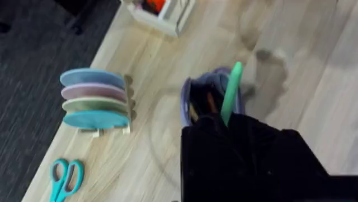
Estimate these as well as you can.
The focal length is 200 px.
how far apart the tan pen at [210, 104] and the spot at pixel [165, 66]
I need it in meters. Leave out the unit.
0.132

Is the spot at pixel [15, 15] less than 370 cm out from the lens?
Yes

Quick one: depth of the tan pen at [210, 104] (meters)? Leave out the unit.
0.389

